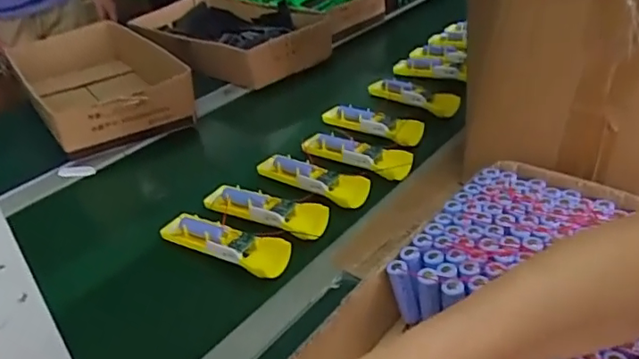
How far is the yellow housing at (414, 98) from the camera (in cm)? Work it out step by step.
Edges: (370, 84), (458, 110)
Real size ≈ 14.7 cm
Apparent size = √((458 - 370)² + (110 - 84)²) = 92 px
Focal length ≈ 560 px
Distance = focal length × real size / apparent size = 560 × 14.7 / 92 = 89.5 cm
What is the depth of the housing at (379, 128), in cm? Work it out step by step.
Edges: (323, 113), (423, 136)
Real size ≈ 15.1 cm
Apparent size = √((423 - 323)² + (136 - 113)²) = 103 px
Distance = focal length × real size / apparent size = 560 × 15.1 / 103 = 82.1 cm
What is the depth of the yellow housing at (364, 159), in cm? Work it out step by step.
Edges: (301, 143), (411, 169)
Real size ≈ 15.2 cm
Apparent size = √((411 - 301)² + (169 - 143)²) = 113 px
Distance = focal length × real size / apparent size = 560 × 15.2 / 113 = 75.3 cm
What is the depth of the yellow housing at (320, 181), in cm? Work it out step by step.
Edges: (257, 165), (369, 195)
Real size ≈ 14.8 cm
Apparent size = √((369 - 257)² + (195 - 165)²) = 116 px
Distance = focal length × real size / apparent size = 560 × 14.8 / 116 = 71.4 cm
